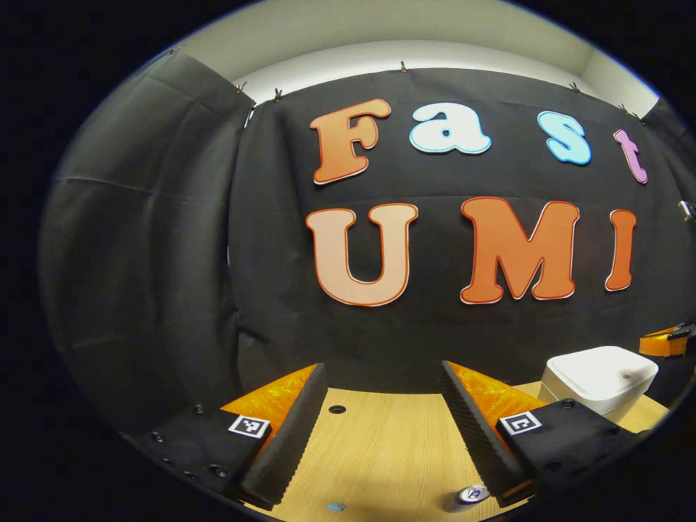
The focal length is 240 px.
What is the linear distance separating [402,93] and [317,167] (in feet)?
1.416

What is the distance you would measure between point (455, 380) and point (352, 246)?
1.796 ft

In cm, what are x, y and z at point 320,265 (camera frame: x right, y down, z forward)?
(-8.2, 1.5, 67.3)

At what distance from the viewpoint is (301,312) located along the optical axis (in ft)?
2.308

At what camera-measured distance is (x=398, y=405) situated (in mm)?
571

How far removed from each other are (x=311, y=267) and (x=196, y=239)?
14.42 inches

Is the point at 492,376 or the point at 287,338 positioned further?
the point at 287,338

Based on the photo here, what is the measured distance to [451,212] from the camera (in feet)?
1.784

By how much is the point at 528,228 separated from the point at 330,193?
573mm

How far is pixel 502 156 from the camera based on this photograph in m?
0.484

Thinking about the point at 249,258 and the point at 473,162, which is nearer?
the point at 473,162

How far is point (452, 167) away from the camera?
541 mm

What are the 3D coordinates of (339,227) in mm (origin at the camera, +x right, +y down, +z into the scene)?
(-25, -108, 651)

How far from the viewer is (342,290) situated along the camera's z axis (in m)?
0.649

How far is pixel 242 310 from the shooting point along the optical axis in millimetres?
656

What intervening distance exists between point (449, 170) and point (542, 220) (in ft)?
1.003

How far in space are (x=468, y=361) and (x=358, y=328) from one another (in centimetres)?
34.3

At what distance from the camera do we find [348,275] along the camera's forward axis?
0.643 metres

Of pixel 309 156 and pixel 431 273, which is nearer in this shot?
pixel 431 273

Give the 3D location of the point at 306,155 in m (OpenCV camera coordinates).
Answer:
(-0.150, -0.398, 0.698)

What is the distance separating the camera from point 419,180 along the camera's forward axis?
57.4 cm
